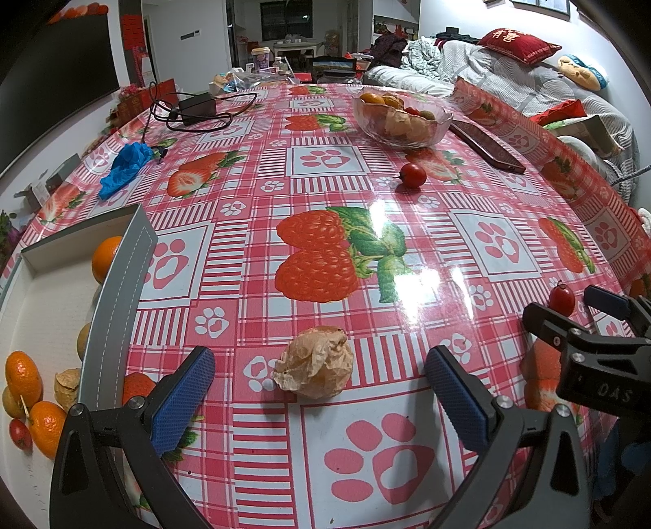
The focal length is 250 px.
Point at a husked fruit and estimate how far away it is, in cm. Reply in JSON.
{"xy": [313, 367], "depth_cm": 8.4}
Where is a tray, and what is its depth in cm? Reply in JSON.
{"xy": [118, 293], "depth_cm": 10.7}
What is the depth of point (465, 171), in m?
0.224
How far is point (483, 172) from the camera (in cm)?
22.8
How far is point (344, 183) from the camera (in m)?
0.194
